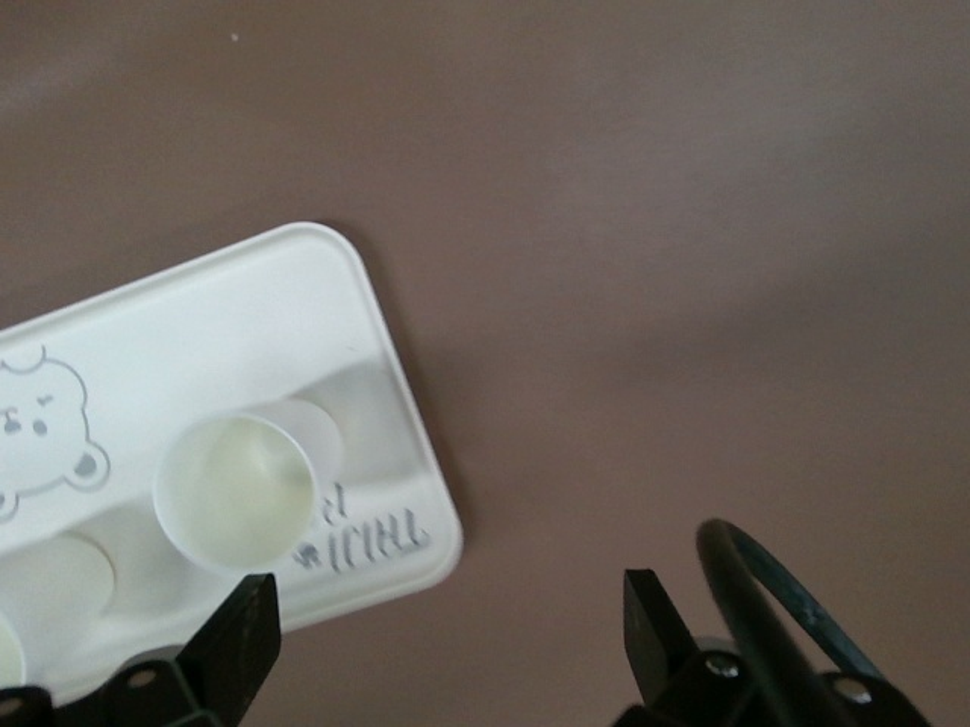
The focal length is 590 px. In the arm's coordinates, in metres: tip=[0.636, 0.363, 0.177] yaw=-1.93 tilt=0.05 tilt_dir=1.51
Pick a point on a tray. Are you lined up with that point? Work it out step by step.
Tray: at (228, 333)
Where the gripper would land: (482, 427)
Error right in the image ≈ -0.146 m
Error up in the image ≈ 0.057 m
Image right, in the arm's axes = (cos(yaw), sin(yaw)) = (cos(-1.93), sin(-1.93)) = (-0.352, -0.936)
Image up, in the arm's axes = (-sin(yaw), cos(yaw)) = (0.936, -0.352)
Move = error right * image right + error up * image up = -0.146 * (-0.352, -0.936) + 0.057 * (0.936, -0.352) = (0.105, 0.117) m
Target = tip + move = (0.636, 0.363) + (0.105, 0.117) = (0.741, 0.480) m
Length of the move = sqrt(0.105^2 + 0.117^2) = 0.157 m
Lined up (within 0.02 m)? 0.157 >= 0.02, so no
